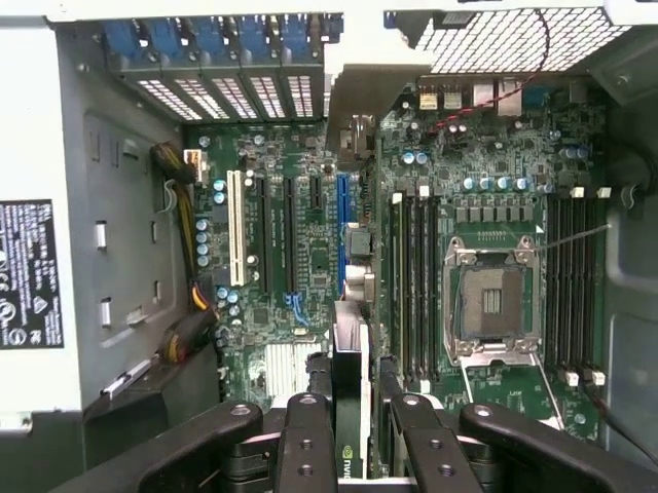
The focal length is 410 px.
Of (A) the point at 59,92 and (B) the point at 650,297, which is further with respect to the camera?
(B) the point at 650,297

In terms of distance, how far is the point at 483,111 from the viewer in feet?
0.965

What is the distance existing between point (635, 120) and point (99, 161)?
0.342 m

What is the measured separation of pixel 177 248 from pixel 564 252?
295 millimetres

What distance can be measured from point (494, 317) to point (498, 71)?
0.181 meters

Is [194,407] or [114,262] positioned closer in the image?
[114,262]

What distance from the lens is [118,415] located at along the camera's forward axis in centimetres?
18.7

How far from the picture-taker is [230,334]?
0.318 m

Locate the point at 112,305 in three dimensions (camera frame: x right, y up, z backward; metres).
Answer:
(-0.109, -0.027, -0.204)

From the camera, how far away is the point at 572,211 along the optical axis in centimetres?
31.1

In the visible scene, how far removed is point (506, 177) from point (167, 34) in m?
0.252

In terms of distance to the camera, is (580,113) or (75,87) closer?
(75,87)

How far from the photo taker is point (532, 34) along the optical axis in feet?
0.709

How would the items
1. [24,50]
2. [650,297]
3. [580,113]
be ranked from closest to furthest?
[24,50] < [650,297] < [580,113]

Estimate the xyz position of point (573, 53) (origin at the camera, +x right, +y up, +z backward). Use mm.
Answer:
(148, 120, -242)

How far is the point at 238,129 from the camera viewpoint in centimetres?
30.9

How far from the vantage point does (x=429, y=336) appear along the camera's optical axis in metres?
0.318

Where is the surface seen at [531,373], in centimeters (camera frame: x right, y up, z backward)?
(16.3, -9.8, -32.2)

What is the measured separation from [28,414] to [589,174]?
383 mm

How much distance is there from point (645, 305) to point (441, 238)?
0.148m

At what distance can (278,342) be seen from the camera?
318 mm

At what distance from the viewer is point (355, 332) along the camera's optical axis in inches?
5.42

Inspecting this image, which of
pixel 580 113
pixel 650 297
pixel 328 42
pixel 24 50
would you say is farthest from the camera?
pixel 580 113
